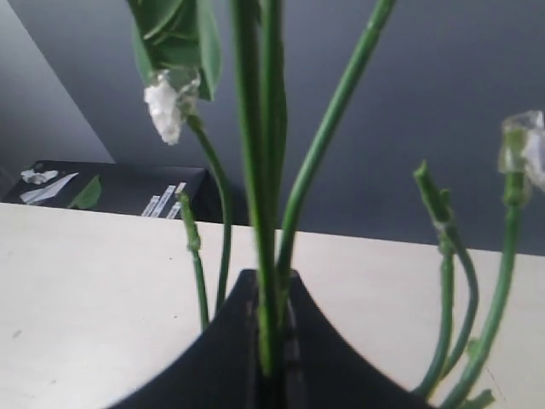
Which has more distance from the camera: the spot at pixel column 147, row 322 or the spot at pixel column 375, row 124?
Of the spot at pixel column 375, row 124 and the spot at pixel column 147, row 322, the one with the larger depth is the spot at pixel column 375, row 124.

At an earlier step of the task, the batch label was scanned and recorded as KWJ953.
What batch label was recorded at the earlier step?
The recorded batch label was KWJ953.

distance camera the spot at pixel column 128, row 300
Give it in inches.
In this image, the depth of the spot at pixel column 128, row 300 is roughly 21 inches.

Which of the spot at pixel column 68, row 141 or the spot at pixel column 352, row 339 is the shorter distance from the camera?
Between the spot at pixel column 68, row 141 and the spot at pixel column 352, row 339, the one that comes first in depth is the spot at pixel column 352, row 339.

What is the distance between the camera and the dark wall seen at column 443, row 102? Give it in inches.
The dark wall seen at column 443, row 102 lies at roughly 28 inches from the camera.

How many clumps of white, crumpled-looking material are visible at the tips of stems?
Two clumps

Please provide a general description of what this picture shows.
The picture shows several green plant stems, some with white material at their tips, above a pale surface with a dark backdrop behind it and a dark gripper at the bottom.

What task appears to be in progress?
Handling or arranging plant stems

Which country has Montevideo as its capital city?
Montevideo is the capital city of Uruguay.

